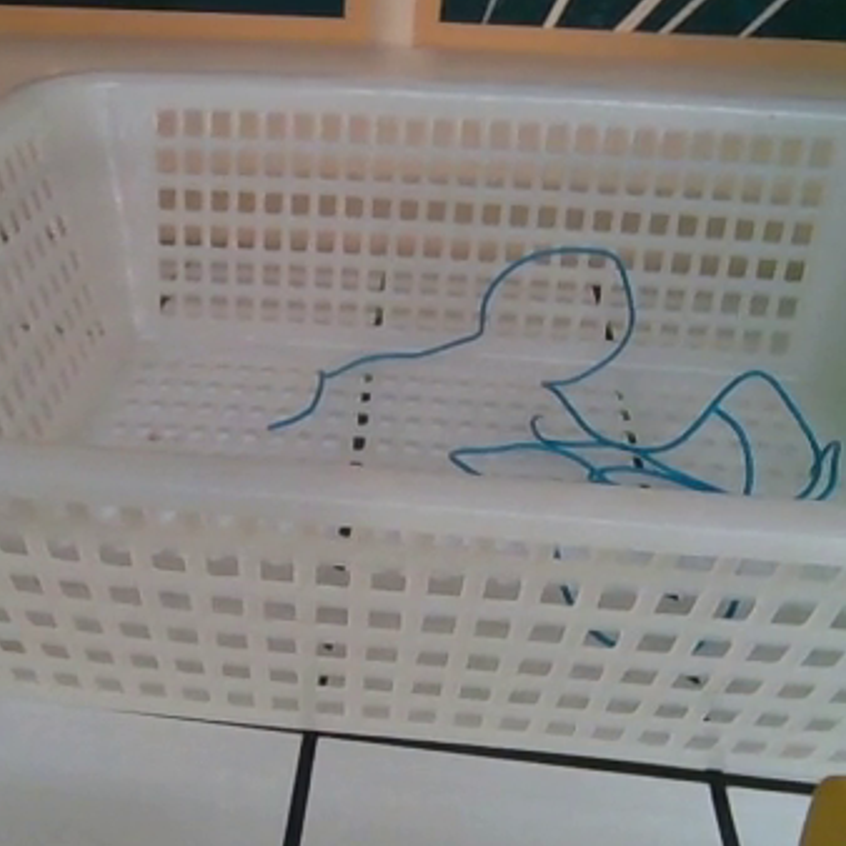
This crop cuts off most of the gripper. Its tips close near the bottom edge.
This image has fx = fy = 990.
Is the white basket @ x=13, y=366 located on the left relative to the gripper in this image? Answer yes or no.
Yes
How far does the camera sit from the white basket, in centimetres? Digits only.
32.5
